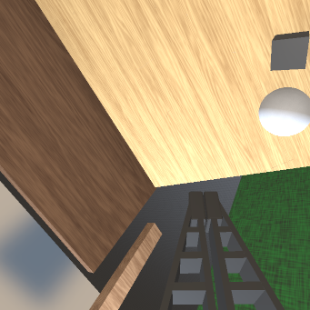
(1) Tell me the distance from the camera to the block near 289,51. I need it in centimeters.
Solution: ~23.8 centimetres
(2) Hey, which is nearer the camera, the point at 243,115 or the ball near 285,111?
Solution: the ball near 285,111
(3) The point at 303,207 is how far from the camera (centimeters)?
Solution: ~70.8 centimetres
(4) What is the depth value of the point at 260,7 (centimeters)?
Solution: ~26.4 centimetres
